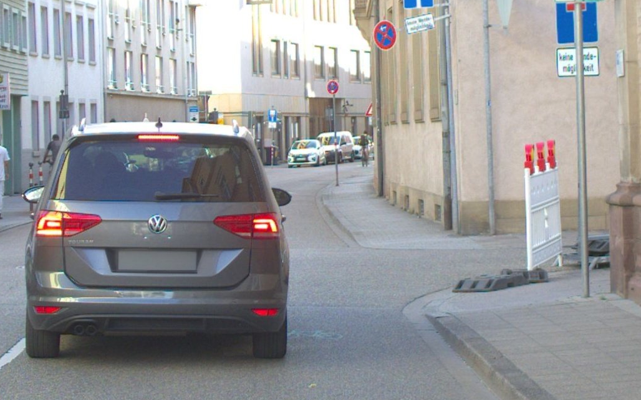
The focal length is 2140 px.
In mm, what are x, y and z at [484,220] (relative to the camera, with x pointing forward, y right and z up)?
(29685, 2265, -279)

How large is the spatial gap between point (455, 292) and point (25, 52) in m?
42.0

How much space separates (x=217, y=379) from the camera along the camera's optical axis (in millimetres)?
13592

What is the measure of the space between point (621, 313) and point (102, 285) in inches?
186

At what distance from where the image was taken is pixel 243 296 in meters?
13.7

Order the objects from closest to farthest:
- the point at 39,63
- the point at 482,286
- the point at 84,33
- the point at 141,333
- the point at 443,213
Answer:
the point at 141,333 → the point at 482,286 → the point at 443,213 → the point at 39,63 → the point at 84,33

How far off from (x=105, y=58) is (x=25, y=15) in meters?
16.6

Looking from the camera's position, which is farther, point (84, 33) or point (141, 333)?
point (84, 33)

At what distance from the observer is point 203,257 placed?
13.7m

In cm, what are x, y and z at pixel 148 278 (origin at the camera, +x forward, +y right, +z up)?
(1362, -110, -50)

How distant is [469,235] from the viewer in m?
30.1

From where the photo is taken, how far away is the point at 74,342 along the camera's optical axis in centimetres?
1372

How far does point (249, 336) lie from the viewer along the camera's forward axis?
45.1ft

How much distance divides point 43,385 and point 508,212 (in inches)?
670

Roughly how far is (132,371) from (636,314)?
4374 mm

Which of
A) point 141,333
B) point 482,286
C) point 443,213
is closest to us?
point 141,333

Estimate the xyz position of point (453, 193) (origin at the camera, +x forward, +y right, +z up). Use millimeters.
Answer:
(33559, 2082, 103)

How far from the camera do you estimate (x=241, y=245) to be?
13.7 m

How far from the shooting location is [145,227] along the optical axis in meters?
13.6

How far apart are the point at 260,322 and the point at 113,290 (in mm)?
965

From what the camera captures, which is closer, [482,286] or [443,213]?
[482,286]

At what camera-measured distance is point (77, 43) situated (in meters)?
72.7
